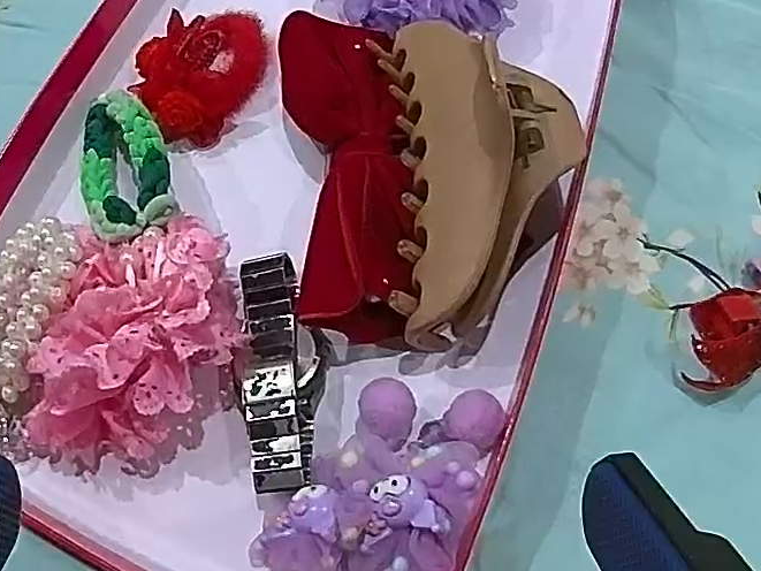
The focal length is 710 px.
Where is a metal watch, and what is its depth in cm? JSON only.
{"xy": [278, 365], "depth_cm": 20.9}
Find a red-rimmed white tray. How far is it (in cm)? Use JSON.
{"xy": [42, 158], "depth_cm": 28.4}
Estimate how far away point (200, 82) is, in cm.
26.5
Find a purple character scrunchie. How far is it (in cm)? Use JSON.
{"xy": [375, 526], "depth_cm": 17.6}
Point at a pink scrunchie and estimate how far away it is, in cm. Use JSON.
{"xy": [134, 342], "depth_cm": 19.9}
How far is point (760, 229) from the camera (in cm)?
21.3
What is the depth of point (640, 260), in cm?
21.6
